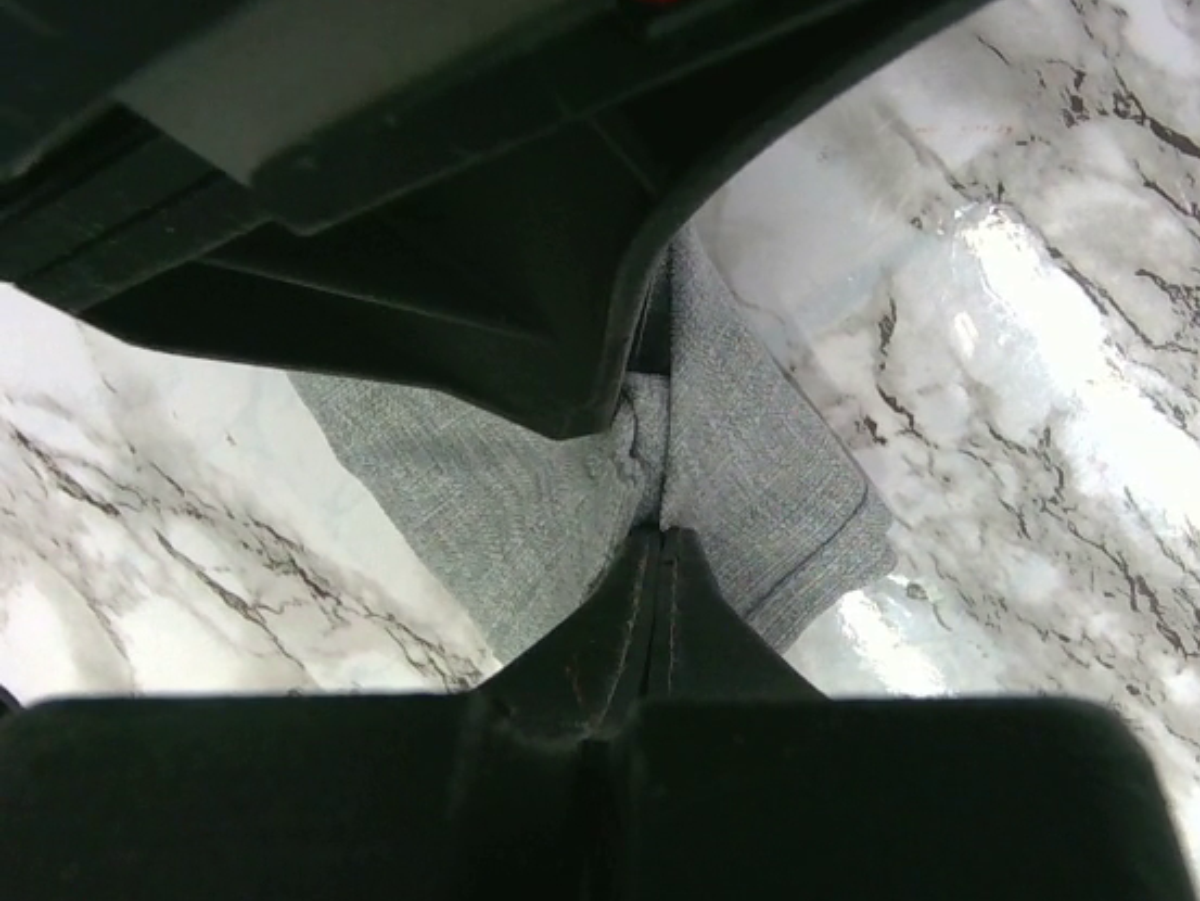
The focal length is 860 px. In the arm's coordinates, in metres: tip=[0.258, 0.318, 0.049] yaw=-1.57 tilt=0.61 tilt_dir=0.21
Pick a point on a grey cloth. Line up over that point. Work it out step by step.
Grey cloth: at (717, 452)
Going straight down, the gripper lands at: (693, 485)
Error right in the image ≈ 0.008 m
Error up in the image ≈ 0.015 m
Image right, in the arm's axes = (cos(yaw), sin(yaw)) = (cos(-1.57), sin(-1.57)) = (0.001, -1.000)
Image up, in the arm's axes = (-sin(yaw), cos(yaw)) = (1.000, 0.001)
Move = error right * image right + error up * image up = 0.008 * (0.001, -1.000) + 0.015 * (1.000, 0.001) = (0.015, -0.008) m
Target = tip + move = (0.258, 0.318) + (0.015, -0.008) = (0.273, 0.310) m
Distance to move = sqrt(0.015^2 + (-0.008)^2) = 0.017 m
Already lined up (within 0.02 m)? 0.017 < 0.02, so yes
